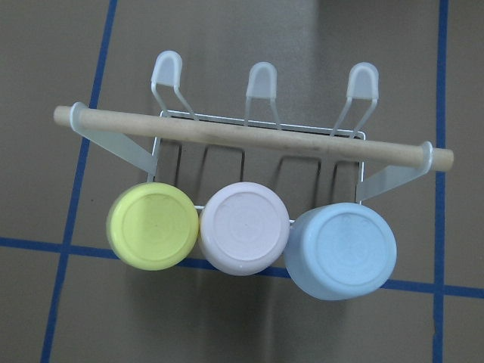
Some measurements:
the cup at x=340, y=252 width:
72 mm
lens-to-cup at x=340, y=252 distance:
214 mm
